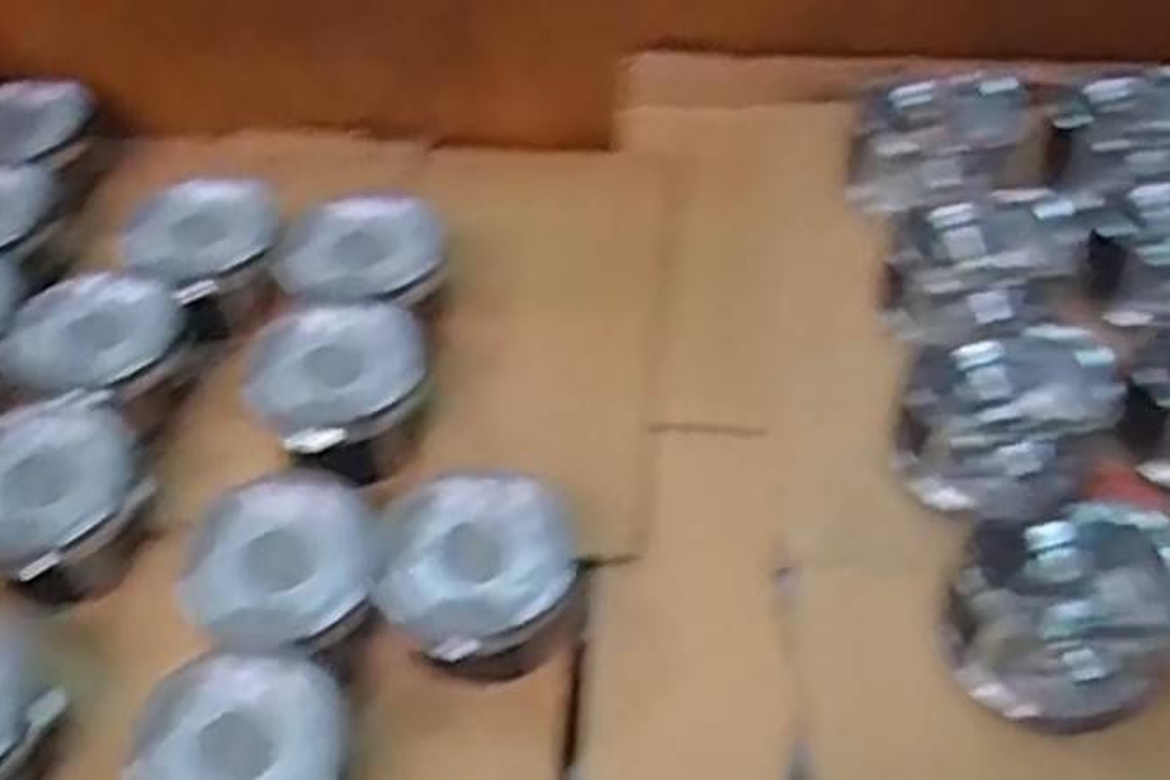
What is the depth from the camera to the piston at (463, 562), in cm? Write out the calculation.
Edges: (377, 580), (578, 580)
Real size across the view: about 9.7 cm
Apparent size = 578 - 377 = 201 px
Focal length: about 1370 px
Distance = focal length * real size / apparent size = 1370 * 9.7 / 201 = 66.1 cm
